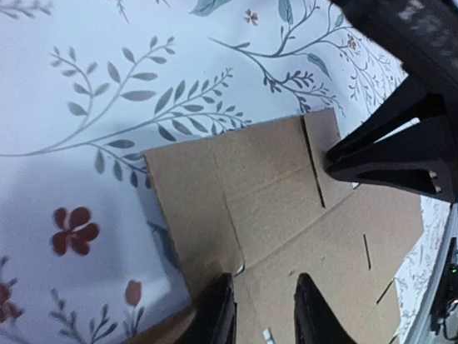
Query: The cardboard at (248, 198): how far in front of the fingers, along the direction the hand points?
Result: 1.4 inches from the fingertips.
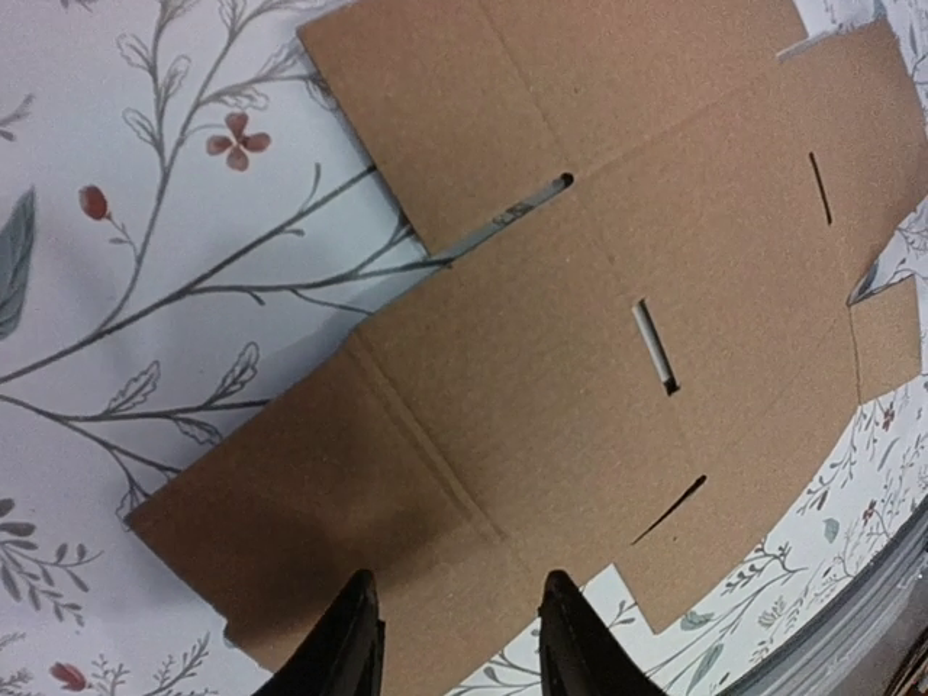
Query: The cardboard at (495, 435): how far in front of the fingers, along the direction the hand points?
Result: 1.2 inches from the fingertips.
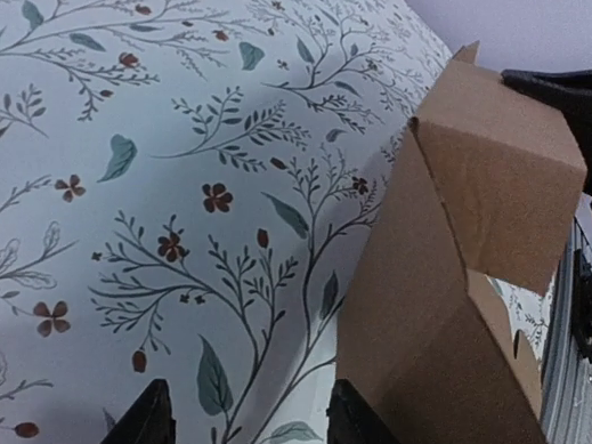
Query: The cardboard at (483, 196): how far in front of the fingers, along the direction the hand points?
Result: 1.4 inches from the fingertips.
